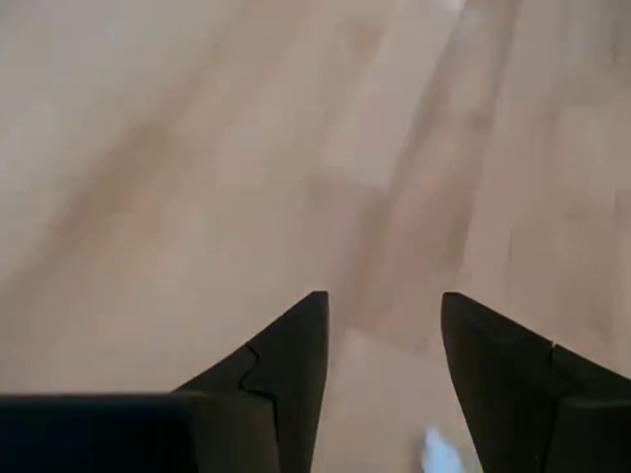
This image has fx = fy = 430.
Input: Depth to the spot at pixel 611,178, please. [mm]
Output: 275 mm
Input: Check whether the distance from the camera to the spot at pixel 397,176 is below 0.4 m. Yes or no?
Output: yes
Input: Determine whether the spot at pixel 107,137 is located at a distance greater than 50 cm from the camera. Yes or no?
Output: no
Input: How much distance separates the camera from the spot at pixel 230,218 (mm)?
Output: 217 mm
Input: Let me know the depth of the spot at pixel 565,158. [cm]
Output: 27.5 cm
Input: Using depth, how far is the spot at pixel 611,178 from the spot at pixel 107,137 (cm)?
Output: 31.3 cm
